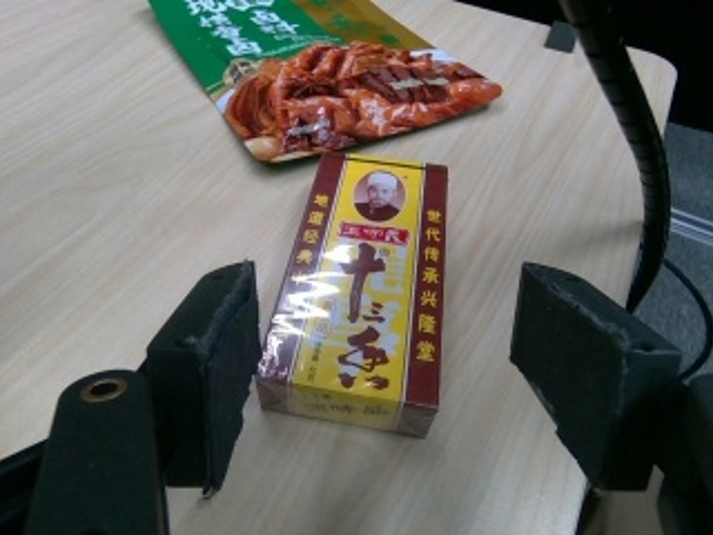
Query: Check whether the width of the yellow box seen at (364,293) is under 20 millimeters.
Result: no
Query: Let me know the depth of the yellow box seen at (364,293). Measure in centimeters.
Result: 17.3 centimeters
